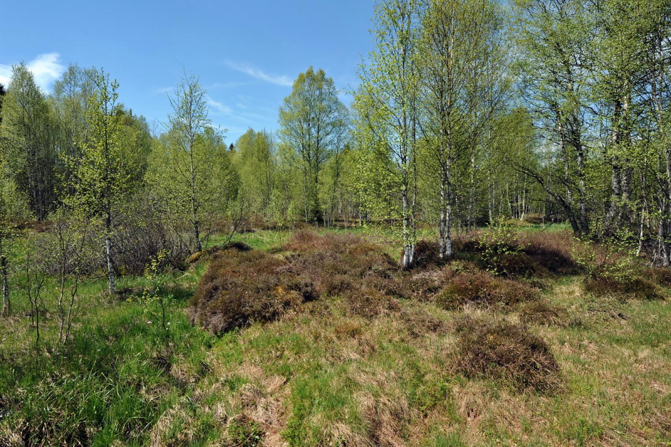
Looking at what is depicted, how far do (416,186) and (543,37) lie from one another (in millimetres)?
9976

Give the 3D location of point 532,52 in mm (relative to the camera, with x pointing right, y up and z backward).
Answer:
(8850, 7672, -12109)

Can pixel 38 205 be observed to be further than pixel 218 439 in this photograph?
Yes

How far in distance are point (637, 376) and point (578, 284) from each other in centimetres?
495

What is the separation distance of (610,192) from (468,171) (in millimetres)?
6600

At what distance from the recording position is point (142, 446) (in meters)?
3.53

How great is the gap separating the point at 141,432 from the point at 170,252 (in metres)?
9.65

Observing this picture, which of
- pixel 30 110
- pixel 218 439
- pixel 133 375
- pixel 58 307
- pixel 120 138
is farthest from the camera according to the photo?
pixel 30 110

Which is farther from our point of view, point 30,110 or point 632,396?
point 30,110

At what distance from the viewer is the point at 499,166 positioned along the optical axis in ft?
43.0

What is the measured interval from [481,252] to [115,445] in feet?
36.3

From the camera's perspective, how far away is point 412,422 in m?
3.71

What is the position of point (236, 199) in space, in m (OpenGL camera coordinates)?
(-11.04, 2.66, -29.98)

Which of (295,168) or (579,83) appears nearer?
(579,83)

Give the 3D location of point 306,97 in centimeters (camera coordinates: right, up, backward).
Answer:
(-287, 1237, -2650)

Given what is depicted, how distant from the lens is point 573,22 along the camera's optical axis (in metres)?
10.5

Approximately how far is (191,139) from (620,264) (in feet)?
57.8

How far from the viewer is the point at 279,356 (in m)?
5.38

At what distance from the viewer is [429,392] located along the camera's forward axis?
4164 mm

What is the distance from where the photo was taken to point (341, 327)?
6078 millimetres

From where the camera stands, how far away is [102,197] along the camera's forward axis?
8.33 m

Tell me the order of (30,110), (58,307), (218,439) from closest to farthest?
(218,439)
(58,307)
(30,110)

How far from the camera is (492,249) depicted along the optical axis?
1030 centimetres
